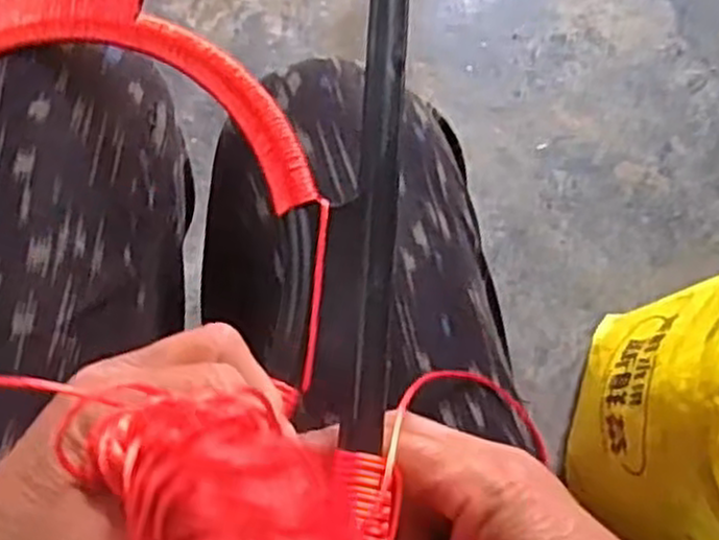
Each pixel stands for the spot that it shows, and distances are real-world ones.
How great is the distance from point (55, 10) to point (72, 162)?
7.6 centimetres

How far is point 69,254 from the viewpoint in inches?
13.67

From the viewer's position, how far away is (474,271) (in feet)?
1.345

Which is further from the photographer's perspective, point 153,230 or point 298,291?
point 153,230

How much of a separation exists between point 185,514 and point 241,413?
0.034m

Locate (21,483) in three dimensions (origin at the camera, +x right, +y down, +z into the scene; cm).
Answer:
(-10.8, 6.8, 23.4)

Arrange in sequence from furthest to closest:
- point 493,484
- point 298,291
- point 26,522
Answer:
point 298,291 → point 493,484 → point 26,522

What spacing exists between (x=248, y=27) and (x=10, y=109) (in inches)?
22.20

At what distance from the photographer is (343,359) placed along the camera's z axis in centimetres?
30.6

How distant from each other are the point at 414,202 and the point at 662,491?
0.356 meters

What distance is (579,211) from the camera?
86.7 centimetres

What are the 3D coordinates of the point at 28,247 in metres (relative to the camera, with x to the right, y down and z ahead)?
(-0.151, -0.011, 0.339)

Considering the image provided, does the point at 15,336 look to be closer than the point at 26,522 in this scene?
No

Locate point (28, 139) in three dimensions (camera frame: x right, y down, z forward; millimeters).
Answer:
(-156, -62, 352)

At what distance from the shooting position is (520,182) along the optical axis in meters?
0.867

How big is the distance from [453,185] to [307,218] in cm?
13.4

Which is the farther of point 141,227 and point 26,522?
point 141,227

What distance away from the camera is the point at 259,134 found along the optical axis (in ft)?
1.100

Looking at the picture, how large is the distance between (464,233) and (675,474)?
298 millimetres

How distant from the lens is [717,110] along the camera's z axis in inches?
36.56

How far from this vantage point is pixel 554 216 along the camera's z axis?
86.3cm

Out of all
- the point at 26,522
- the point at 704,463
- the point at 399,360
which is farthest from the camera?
the point at 704,463

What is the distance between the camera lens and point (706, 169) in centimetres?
90.2
